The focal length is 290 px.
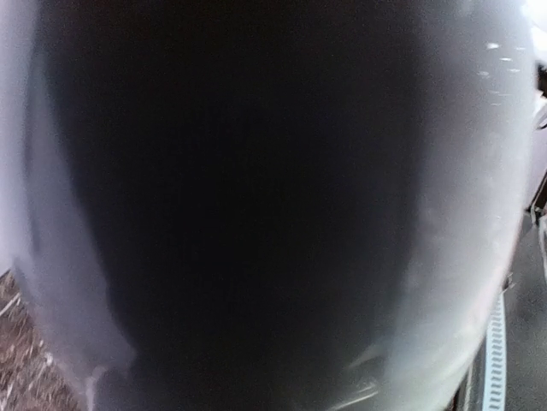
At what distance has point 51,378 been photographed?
27.3 centimetres

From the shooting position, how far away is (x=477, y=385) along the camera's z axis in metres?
0.27

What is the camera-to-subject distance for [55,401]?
0.25 metres

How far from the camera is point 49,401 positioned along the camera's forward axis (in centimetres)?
24.8

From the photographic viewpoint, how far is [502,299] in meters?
0.37
